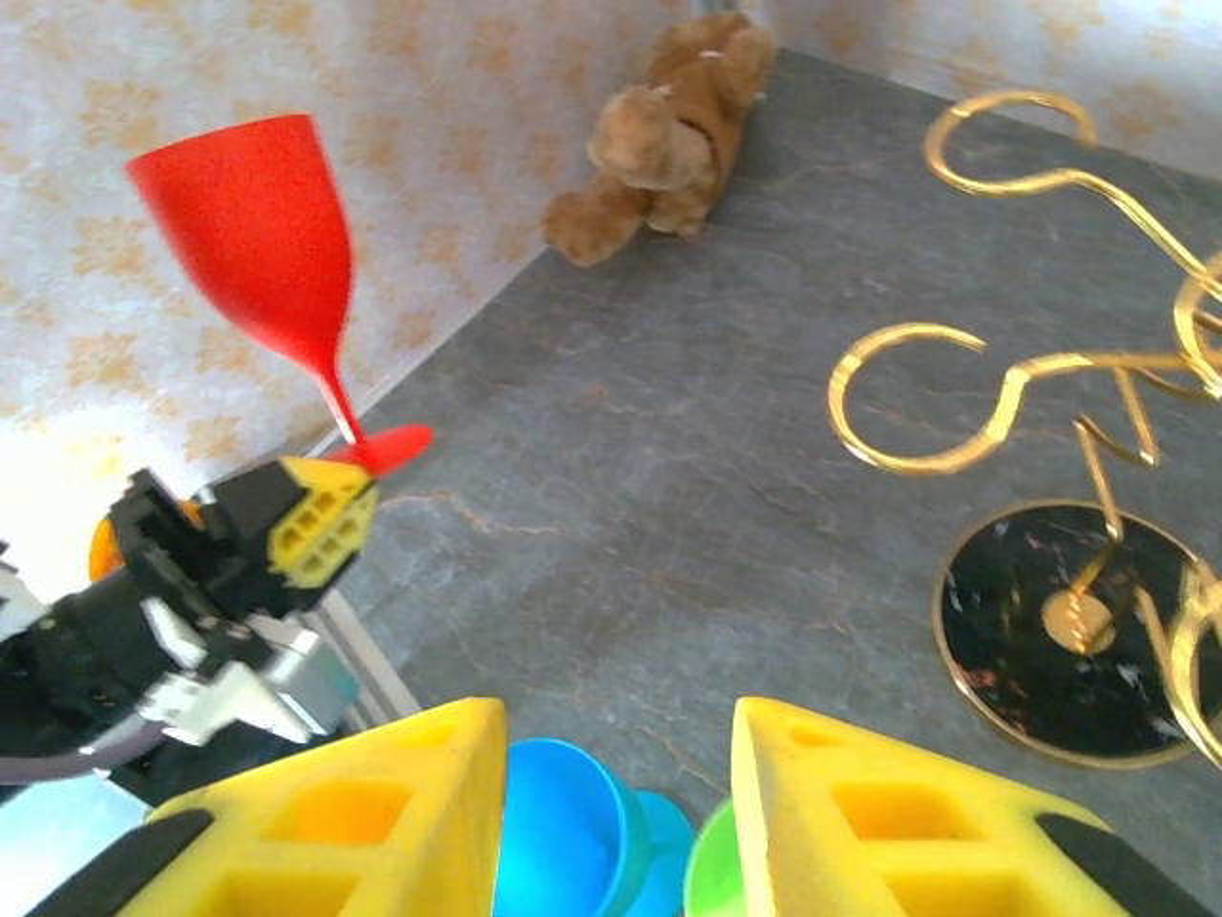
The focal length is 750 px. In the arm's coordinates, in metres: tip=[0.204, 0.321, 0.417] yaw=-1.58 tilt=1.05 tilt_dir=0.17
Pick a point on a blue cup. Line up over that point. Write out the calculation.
Blue cup: pixel (592, 849)
Going straight down, the gripper lands at: (824, 882)
Gap right in the image ~ -0.109 m
Gap up in the image ~ 0.012 m
Image right, in the arm's axes = (cos(yaw), sin(yaw)) = (cos(-1.58), sin(-1.58)) = (-0.009, -1.000)
Image up, in the arm's axes = (-sin(yaw), cos(yaw)) = (1.000, -0.009)
Move = gap right * image right + gap up * image up = -0.109 * (-0.009, -1.000) + 0.012 * (1.000, -0.009) = (0.013, 0.109) m
Goal = tip + move = (0.204, 0.321) + (0.013, 0.109) = (0.217, 0.430) m
Length of the move = sqrt(0.013**2 + 0.109**2) = 0.110 m
Lined up before moving (within 0.02 m)? 0.110 >= 0.02, so no
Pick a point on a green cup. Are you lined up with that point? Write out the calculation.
Green cup: pixel (707, 877)
Going straight down, the gripper lands at: (824, 882)
Gap right in the image ~ -0.038 m
Gap up in the image ~ -0.004 m
Image right, in the arm's axes = (cos(yaw), sin(yaw)) = (cos(-1.58), sin(-1.58)) = (-0.009, -1.000)
Image up, in the arm's axes = (-sin(yaw), cos(yaw)) = (1.000, -0.009)
Move = gap right * image right + gap up * image up = -0.038 * (-0.009, -1.000) + (-0.004) * (1.000, -0.009) = (-0.004, 0.038) m
Goal = tip + move = (0.204, 0.321) + (-0.004, 0.038) = (0.200, 0.359) m
Length of the move = sqrt((-0.004)**2 + 0.038**2) = 0.038 m
Lined up (within 0.02 m)? 0.038 >= 0.02, so no
